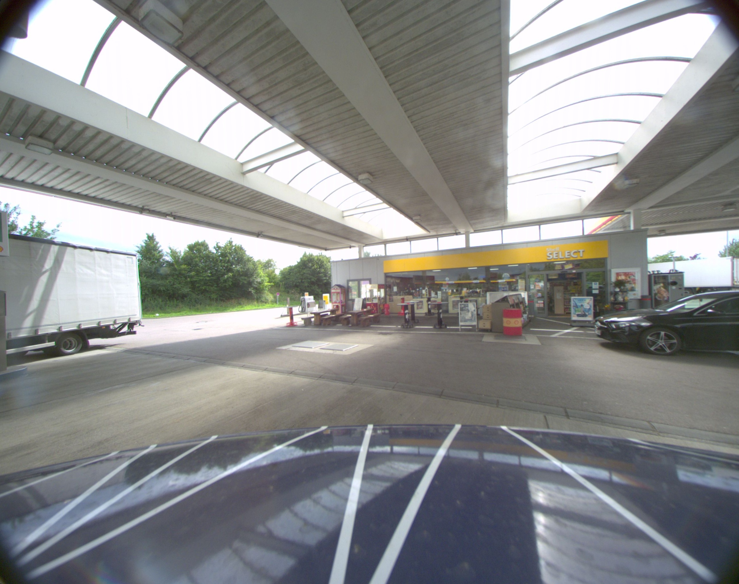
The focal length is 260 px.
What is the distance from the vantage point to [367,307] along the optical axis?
1680 cm

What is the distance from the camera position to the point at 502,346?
782cm

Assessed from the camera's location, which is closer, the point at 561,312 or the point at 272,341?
the point at 272,341

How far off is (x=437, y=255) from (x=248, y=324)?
13198mm

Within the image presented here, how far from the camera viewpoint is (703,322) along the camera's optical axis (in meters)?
5.66

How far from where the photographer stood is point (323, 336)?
11.2m

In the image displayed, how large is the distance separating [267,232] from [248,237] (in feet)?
3.97

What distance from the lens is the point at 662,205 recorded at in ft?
36.2

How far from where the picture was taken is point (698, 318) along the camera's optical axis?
5.69m

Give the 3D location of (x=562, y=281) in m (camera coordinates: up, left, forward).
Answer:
(0.95, -13.17, 17.82)

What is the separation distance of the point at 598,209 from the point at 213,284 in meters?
33.8

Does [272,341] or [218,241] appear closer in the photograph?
[272,341]

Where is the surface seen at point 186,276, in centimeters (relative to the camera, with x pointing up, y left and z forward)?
(198, 1948, 2747)

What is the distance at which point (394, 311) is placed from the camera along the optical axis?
56.5 ft

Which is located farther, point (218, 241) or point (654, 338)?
point (218, 241)

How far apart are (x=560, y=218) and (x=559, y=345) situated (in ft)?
27.1

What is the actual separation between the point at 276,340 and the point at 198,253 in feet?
84.0

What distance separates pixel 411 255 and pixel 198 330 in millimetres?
14172

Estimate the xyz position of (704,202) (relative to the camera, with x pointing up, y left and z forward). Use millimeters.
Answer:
(3884, -14025, 10918)

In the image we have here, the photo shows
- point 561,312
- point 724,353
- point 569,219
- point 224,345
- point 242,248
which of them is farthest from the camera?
point 242,248

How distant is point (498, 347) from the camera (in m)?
7.81

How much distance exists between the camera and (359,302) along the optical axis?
17.5 metres

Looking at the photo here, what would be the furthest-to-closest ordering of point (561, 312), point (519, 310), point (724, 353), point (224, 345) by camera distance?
point (561, 312) → point (519, 310) → point (224, 345) → point (724, 353)
